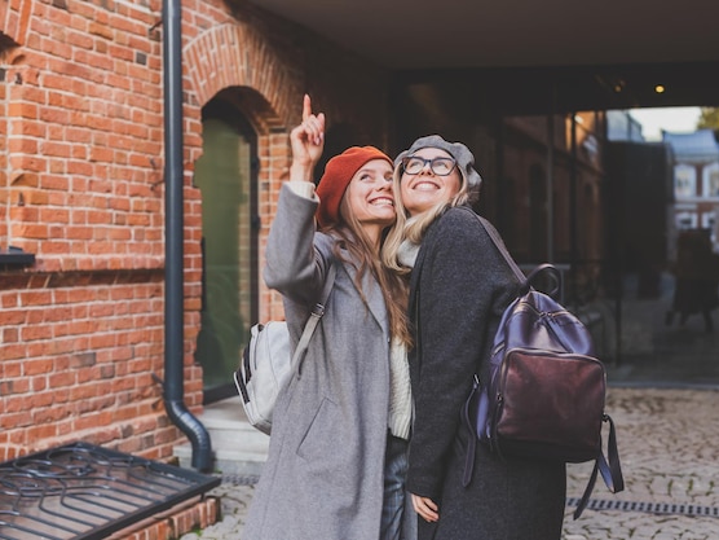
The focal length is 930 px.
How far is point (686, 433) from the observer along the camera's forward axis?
23.5 ft

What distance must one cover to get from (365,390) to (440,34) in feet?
20.3

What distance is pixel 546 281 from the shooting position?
33.0ft

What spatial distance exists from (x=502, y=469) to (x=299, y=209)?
0.77 meters

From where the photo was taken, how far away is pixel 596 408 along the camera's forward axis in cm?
209

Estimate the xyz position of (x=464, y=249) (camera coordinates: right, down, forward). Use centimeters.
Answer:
(25, -5, 221)

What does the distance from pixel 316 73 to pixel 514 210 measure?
288cm

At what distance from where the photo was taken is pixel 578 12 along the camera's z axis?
721cm

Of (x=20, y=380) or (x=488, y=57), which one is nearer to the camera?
(x=20, y=380)

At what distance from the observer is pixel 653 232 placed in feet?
31.7

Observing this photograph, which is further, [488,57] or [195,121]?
[488,57]

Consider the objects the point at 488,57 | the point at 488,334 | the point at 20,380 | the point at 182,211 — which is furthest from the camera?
the point at 488,57

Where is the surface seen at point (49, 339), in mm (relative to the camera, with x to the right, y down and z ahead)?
(-1684, 380, 5073)

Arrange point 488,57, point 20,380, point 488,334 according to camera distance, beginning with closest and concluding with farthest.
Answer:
point 488,334, point 20,380, point 488,57

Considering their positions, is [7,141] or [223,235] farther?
[223,235]

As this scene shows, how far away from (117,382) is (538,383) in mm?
4016

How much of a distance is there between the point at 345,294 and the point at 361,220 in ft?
0.72

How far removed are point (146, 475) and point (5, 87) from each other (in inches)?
85.8

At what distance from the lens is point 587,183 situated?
9753 mm

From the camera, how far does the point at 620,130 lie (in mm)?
9740

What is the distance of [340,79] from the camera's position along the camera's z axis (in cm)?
867

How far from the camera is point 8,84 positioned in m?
4.92

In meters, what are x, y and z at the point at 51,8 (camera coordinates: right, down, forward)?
(-1.67, -1.42, 5.07)
